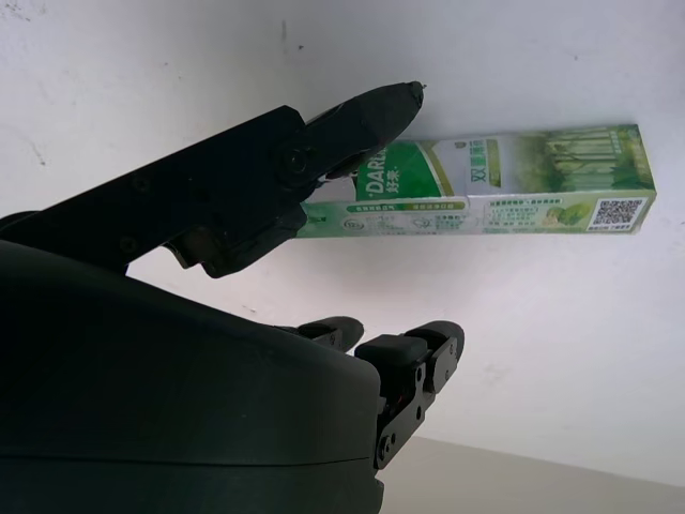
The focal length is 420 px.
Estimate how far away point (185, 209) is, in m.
0.076
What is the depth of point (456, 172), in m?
0.159
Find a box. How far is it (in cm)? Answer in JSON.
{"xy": [564, 181], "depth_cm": 14.4}
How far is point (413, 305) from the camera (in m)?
0.285
